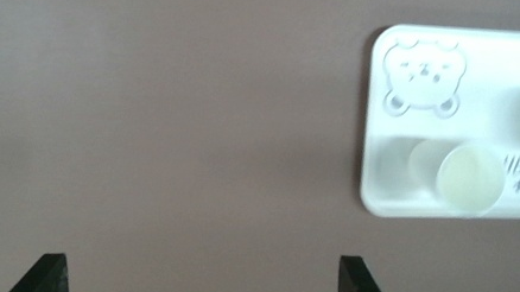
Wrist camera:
- width of the cup at (463, 175) (inches): 2.6
- the cup at (463, 175) max extent (inches): 3.9
- viewer distance to the cup at (463, 175) (inches): 19.0
